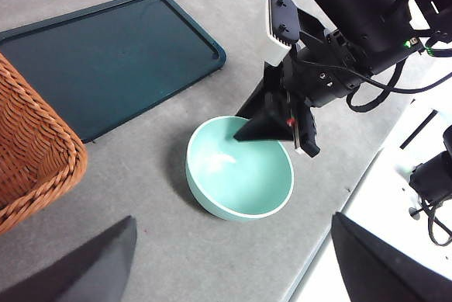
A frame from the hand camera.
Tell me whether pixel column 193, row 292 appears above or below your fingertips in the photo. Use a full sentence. In the photo, pixel column 193, row 292 is below the fingertips.
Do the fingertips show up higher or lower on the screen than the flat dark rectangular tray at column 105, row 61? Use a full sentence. The fingertips are lower in the camera image.
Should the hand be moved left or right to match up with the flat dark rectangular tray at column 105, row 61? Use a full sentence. To line up with the flat dark rectangular tray at column 105, row 61, the gripper must shift left.
